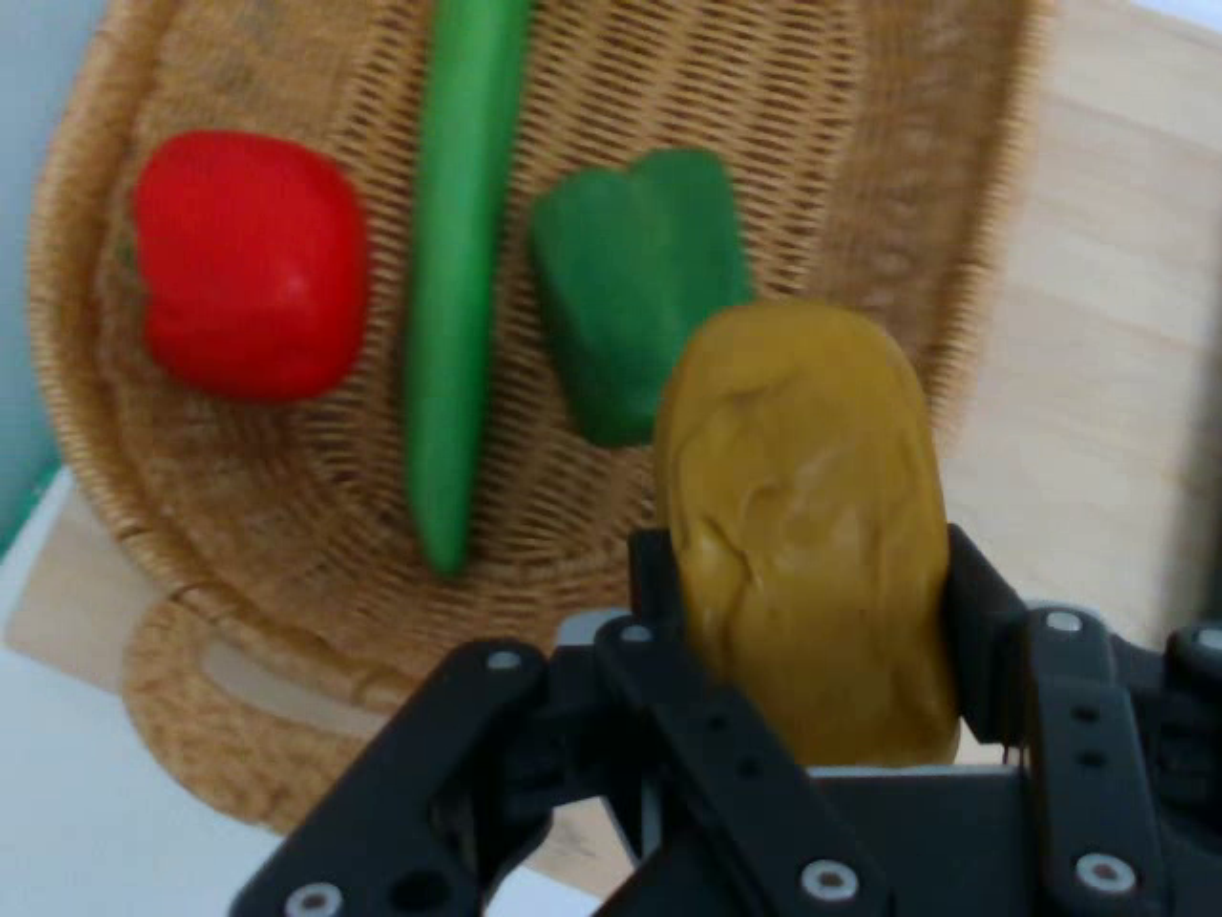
**Planning a pinch grasp on the red pepper near (x=249, y=262): how wide is it in cm?**
around 6.4cm

**Distance of the red pepper near (x=249, y=262) from the lens in cm?**
around 32.6cm

**What's the 3D distance the yellow-brown potato near (x=812, y=543) to the long green vegetable near (x=459, y=266) in cm?**
around 22.3cm

**For the green pepper near (x=631, y=289) and the yellow-brown potato, which is farther from the camera?**
the green pepper

